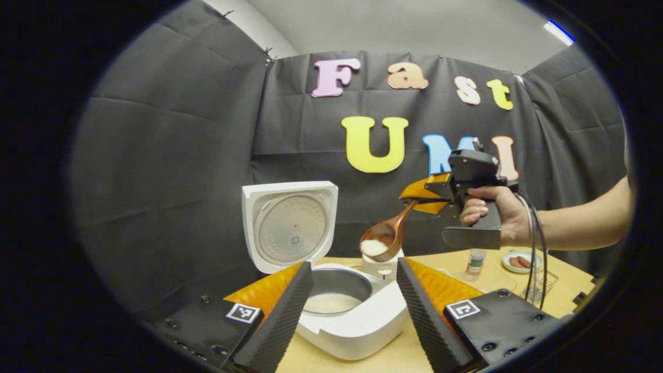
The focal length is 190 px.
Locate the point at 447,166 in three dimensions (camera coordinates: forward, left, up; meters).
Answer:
(0.866, -0.614, 0.120)

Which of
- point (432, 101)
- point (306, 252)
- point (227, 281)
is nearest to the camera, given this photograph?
point (306, 252)

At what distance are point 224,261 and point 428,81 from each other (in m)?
1.58

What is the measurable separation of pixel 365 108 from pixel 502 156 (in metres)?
0.90

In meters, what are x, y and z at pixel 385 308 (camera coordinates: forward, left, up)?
(0.268, -0.091, -0.255)

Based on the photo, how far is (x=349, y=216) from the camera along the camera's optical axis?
956 mm

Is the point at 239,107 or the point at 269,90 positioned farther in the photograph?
the point at 269,90

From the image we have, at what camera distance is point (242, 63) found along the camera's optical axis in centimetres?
80.8

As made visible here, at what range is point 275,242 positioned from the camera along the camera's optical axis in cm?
41.2

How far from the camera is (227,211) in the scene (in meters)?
0.82

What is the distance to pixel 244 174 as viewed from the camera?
0.94 m

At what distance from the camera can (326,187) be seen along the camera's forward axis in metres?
0.47

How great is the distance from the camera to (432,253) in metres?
0.89

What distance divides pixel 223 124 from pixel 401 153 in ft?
3.05

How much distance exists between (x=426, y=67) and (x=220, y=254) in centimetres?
165.9

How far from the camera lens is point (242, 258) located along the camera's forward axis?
858 mm

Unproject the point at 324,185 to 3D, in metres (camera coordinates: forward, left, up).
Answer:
(0.468, 0.016, 0.002)

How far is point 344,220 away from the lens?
960 millimetres

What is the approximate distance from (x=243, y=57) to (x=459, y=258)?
68.51 inches

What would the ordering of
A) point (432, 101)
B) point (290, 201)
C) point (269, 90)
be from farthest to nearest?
point (269, 90)
point (432, 101)
point (290, 201)

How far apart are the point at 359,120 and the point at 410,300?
3.190ft

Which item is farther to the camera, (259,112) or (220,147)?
(259,112)

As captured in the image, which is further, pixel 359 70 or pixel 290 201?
pixel 359 70
